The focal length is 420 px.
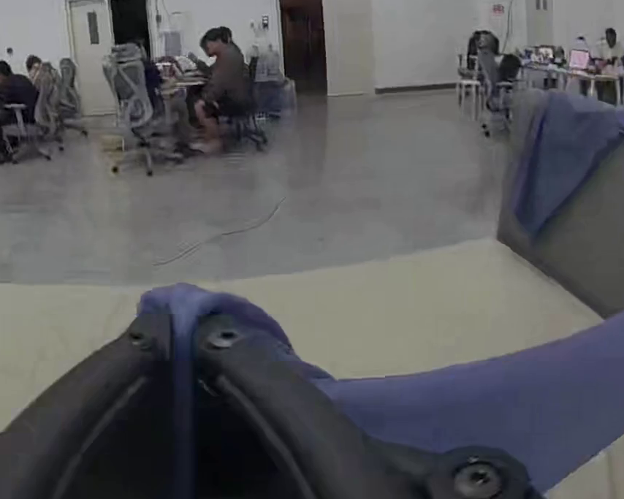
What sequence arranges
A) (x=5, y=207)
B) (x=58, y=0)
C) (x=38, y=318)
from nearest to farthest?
1. (x=38, y=318)
2. (x=5, y=207)
3. (x=58, y=0)

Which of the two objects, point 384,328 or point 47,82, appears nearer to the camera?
point 384,328

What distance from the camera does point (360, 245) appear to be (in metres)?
2.448

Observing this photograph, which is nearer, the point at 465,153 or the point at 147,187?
the point at 147,187

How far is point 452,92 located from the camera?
715.0 centimetres

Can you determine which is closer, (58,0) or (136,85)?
(136,85)

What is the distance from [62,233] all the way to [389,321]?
2242 millimetres

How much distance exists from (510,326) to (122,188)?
3.022 metres

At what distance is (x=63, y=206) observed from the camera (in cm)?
275.2

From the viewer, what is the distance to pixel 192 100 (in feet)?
12.851

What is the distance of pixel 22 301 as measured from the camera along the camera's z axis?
3.239 ft

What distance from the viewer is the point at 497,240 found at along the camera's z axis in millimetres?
1410

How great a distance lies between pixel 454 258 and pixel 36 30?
6.802 metres

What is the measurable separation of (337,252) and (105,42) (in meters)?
5.477

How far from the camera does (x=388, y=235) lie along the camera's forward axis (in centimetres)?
255.6

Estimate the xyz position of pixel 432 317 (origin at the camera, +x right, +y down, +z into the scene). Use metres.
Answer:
(0.314, 0.183, 1.076)

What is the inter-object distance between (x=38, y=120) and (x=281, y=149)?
2.645 meters

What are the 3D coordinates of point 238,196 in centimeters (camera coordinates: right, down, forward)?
(-54.9, -39.9, 309.7)

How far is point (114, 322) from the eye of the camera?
0.987m

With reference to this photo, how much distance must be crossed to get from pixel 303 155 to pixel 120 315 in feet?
10.469

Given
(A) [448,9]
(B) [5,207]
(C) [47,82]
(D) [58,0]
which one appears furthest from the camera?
(A) [448,9]

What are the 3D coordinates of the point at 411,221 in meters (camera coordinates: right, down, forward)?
(0.649, -0.158, 2.723)

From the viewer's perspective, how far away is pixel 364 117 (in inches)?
217.40
